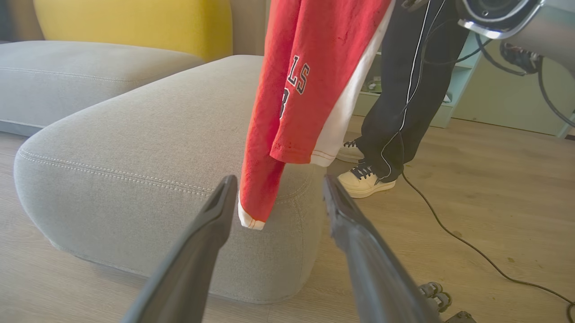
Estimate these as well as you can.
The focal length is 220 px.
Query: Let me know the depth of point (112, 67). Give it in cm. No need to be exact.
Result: 76 centimetres
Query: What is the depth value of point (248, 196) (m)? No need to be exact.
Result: 0.26 metres
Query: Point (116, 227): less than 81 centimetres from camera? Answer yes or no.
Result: yes
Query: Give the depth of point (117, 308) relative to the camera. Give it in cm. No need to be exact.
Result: 46 centimetres
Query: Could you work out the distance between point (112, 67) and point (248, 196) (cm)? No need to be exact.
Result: 83 centimetres
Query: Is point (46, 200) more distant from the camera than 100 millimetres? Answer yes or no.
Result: yes
